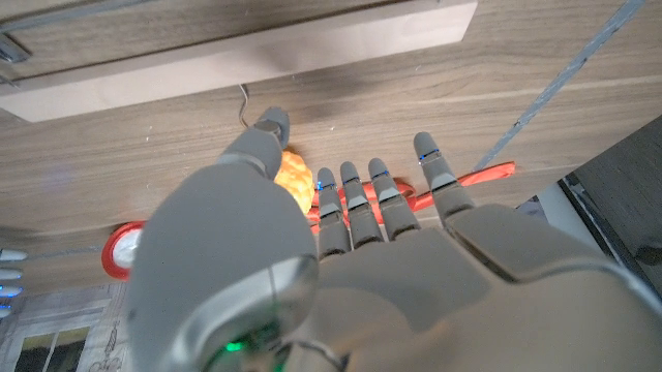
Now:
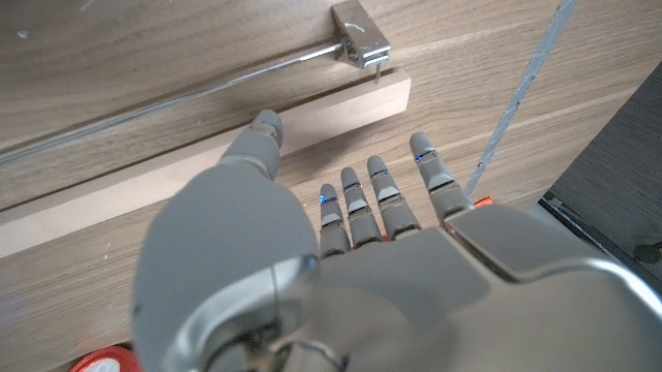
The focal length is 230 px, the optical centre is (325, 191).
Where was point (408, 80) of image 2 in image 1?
[474, 4]
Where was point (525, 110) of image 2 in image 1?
[590, 70]
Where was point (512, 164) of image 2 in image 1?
[550, 132]
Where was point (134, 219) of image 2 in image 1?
[175, 107]
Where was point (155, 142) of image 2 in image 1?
[201, 27]
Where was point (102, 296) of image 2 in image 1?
[142, 174]
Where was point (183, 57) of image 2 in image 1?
out of view
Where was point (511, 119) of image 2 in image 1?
[570, 78]
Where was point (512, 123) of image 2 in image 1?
[569, 83]
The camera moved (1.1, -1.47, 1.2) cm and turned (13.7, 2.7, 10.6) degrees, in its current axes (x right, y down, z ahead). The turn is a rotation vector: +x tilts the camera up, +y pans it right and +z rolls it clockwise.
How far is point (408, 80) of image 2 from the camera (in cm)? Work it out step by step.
Same point in image 1: (474, 4)
Lens distortion: small, but non-square pixels can throw off triangulation
Depth: about 17.5 cm
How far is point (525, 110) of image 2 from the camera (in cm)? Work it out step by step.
Same point in image 1: (590, 70)
Lens distortion: small, but non-square pixels can throw off triangulation
Depth: about 26.9 cm
